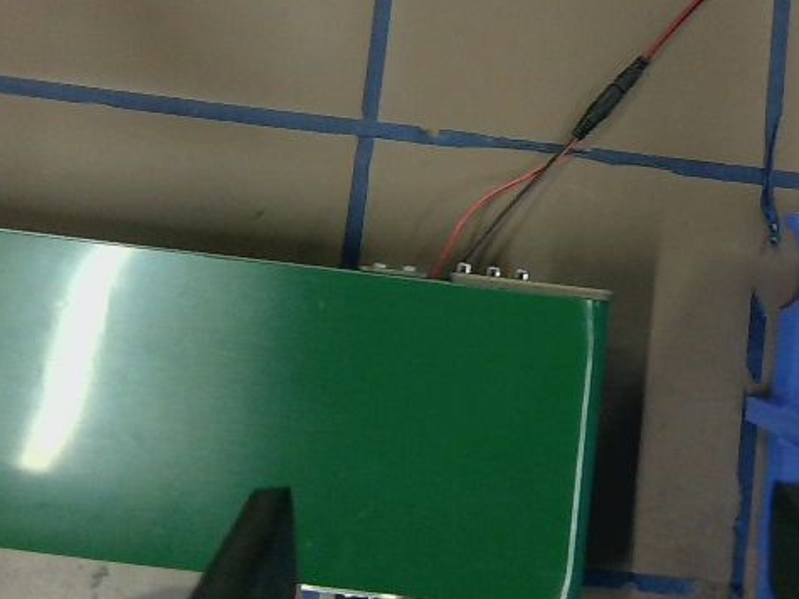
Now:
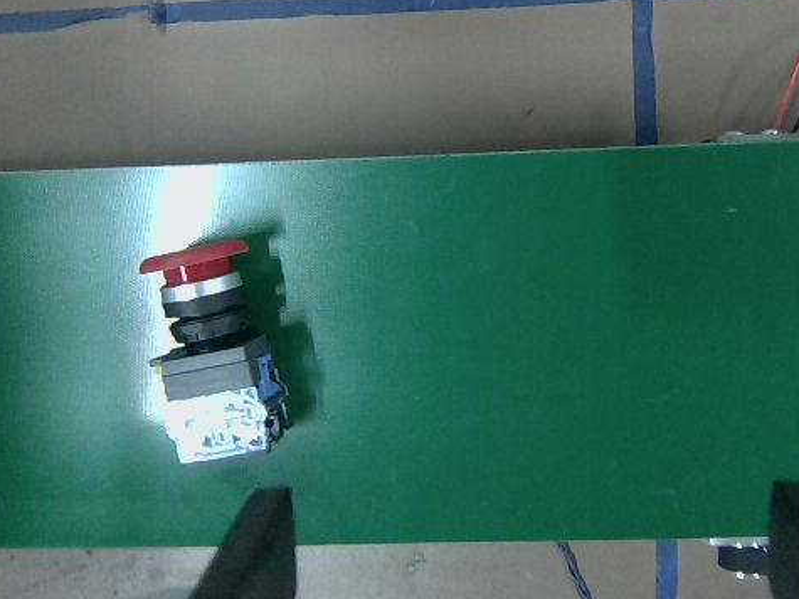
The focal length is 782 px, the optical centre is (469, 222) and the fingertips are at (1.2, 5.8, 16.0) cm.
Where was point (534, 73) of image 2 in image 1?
[268, 182]
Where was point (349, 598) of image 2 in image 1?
[38, 598]
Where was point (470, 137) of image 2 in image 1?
[205, 228]
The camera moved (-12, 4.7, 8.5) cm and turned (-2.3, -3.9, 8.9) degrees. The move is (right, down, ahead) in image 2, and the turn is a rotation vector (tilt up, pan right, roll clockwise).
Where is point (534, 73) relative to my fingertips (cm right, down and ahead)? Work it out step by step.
Match in image 1: (268, 182)
Lens distortion: small
Corrected for the turn = (268, 182) rotated by (2.3, 3.9, -8.9) degrees = (317, 179)
Disparity in x = 317 - 534 = -217 px
Pixels from centre = 317 - 469 = -152 px
Depth = (focal length * move right - pixels from centre * move ahead) / disparity = (782 * (-12) - (-152) * 8.5) / (-217) = (-9384 - (-1292)) / (-217) = -8092 / (-217) = 37.3 cm
Right of the camera = (x - centre x) * depth / focal length = (534 - 469) * 37.3 / 782 = 3.1 cm
Down from the camera = (y - centre y) * depth / focal length = (73 - 222) * 37.3 / 782 = -7.1 cm
Offset = (right, down, depth) - fingertips = (3.1, -7.1, 37.3) - (1.2, 5.8, 16.0) = (1.9, -12.9, 21.3) cm
Would closing now pinch that exact spot? no
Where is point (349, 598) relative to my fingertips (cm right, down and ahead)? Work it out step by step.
Match in image 1: (38, 598)
Lens distortion: small
Corrected for the turn = (38, 598) rotated by (2.3, 3.9, -8.9) degrees = (169, 604)
Disparity in x = 169 - 349 = -180 px
Pixels from centre = 169 - 469 = -300 px
Depth = (focal length * move right - pixels from centre * move ahead) / disparity = (782 * (-12) - (-300) * 8.5) / (-180) = (-9384 - (-2550)) / (-180) = -6834 / (-180) = 38.0 cm
Right of the camera = (x - centre x) * depth / focal length = (349 - 469) * 38.0 / 782 = -5.8 cm
Down from the camera = (y - centre y) * depth / focal length = (598 - 222) * 38.0 / 782 = 18.3 cm
Offset = (right, down, depth) - fingertips = (-5.8, 18.3, 38.0) - (1.2, 5.8, 16.0) = (-7.0, 12.5, 22.0) cm
Would closing now pinch that exact spot? no
